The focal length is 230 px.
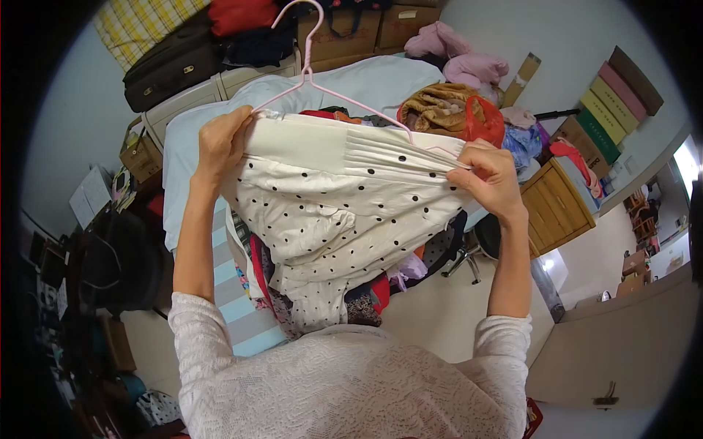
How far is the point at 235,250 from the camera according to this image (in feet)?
2.547

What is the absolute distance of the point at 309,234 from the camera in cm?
40.1

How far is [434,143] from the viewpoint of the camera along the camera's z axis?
254 mm

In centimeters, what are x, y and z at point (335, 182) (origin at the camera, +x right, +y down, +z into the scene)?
(-3.6, -6.2, 28.1)

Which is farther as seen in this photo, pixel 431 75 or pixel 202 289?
pixel 431 75

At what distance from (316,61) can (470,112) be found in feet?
2.946

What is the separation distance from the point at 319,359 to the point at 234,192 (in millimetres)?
298

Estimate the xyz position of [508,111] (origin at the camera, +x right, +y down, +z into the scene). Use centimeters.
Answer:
(88.3, -73.2, 102.7)

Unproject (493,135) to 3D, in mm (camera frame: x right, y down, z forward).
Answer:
(542, -400, 768)

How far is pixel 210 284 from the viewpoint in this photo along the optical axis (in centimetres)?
29.1

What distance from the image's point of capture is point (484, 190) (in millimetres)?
220

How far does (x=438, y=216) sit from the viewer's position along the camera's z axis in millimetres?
297

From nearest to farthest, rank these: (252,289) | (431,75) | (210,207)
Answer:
(210,207)
(252,289)
(431,75)

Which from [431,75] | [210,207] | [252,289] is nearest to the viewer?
[210,207]

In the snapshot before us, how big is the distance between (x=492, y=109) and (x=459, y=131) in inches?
9.39

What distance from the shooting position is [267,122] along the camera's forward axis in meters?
0.243

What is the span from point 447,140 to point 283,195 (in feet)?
0.862

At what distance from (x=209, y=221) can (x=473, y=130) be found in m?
0.895

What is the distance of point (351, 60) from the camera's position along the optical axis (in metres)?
1.040

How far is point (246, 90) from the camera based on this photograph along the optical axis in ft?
2.775

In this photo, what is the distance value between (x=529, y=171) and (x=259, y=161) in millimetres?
1351

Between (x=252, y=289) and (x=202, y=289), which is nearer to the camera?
(x=202, y=289)

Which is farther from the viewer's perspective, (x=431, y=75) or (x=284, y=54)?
(x=431, y=75)
